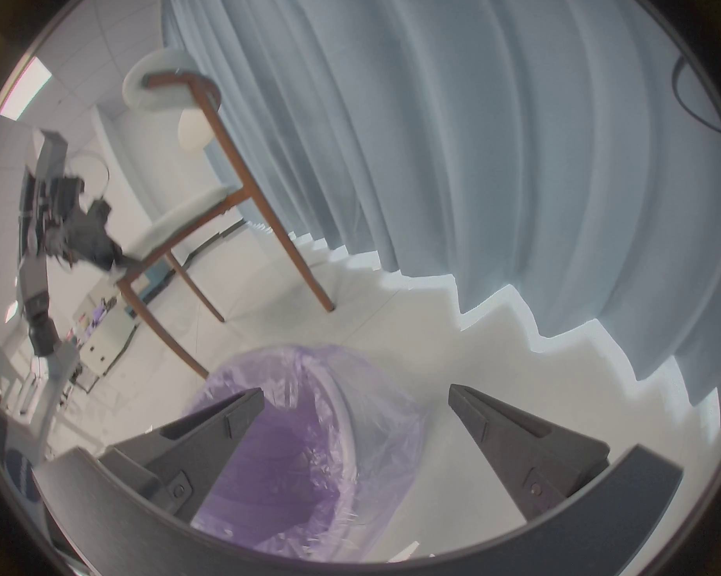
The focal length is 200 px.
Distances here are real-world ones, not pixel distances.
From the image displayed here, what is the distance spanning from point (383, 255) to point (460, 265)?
0.244m

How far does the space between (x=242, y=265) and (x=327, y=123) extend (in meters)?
1.129

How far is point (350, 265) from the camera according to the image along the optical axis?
2.393 ft

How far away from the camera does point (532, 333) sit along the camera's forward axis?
1.029 feet

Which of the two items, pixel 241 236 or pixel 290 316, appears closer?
pixel 290 316

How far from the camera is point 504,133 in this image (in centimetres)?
20.5

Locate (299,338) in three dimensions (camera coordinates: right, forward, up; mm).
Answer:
(-173, 552, -143)

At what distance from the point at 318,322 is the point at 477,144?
539 mm

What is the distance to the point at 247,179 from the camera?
0.362 metres

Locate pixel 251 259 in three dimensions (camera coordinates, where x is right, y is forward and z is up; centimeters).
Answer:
(-73.7, 126.6, 19.7)

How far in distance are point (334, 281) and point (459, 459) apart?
0.597 meters

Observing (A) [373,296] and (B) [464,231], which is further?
(A) [373,296]

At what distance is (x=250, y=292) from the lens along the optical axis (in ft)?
2.955

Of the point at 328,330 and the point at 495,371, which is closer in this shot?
the point at 495,371

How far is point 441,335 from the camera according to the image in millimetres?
399

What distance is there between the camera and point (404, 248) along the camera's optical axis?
496 millimetres

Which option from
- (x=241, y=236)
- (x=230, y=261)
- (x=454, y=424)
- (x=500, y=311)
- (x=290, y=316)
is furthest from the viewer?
(x=241, y=236)

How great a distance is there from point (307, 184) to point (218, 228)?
278.6 cm

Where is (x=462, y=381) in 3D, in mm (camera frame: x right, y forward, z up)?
(181, 315, -165)

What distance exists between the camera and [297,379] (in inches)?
7.08

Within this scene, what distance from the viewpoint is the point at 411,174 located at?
358 mm

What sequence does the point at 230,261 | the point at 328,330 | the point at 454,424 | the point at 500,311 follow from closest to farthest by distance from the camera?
the point at 454,424 < the point at 500,311 < the point at 328,330 < the point at 230,261

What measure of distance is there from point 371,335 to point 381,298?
0.118m
